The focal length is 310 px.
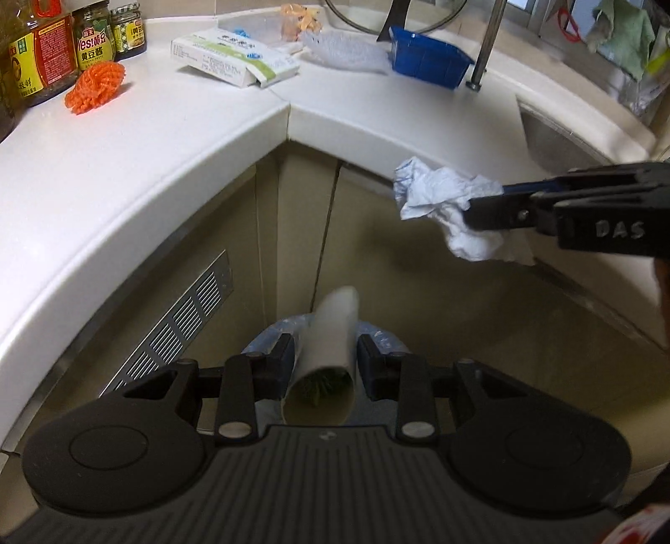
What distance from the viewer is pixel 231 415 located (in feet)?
0.22

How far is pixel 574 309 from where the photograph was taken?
250 millimetres

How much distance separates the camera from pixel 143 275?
8.32 inches

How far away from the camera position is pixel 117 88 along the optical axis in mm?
274

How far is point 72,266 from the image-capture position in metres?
0.13

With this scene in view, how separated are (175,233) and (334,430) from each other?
21.2 centimetres

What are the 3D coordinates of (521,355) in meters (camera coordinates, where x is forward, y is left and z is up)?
(0.332, -0.250, -0.116)

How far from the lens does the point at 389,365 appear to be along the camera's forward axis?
0.10 m

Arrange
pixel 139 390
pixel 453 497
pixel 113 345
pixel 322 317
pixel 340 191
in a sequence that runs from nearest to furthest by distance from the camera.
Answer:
pixel 453 497
pixel 139 390
pixel 322 317
pixel 113 345
pixel 340 191

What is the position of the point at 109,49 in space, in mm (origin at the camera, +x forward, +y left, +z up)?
(316, 349, 349)

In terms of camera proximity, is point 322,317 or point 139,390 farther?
point 322,317

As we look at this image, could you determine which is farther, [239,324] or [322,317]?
[239,324]

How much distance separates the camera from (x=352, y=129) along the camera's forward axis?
0.805ft

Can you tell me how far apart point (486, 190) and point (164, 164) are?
0.677ft

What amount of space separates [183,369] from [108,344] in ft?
0.56

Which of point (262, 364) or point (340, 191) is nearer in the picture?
point (262, 364)

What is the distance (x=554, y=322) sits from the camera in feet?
0.90

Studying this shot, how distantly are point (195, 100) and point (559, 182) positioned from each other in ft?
1.02

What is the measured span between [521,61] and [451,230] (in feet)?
2.29

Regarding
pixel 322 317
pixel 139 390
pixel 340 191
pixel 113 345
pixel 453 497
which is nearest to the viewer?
pixel 453 497

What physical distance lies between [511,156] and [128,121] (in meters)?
0.38

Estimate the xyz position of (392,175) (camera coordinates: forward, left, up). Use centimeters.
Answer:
(25.8, -5.7, 7.7)

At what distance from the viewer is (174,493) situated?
3.9 cm
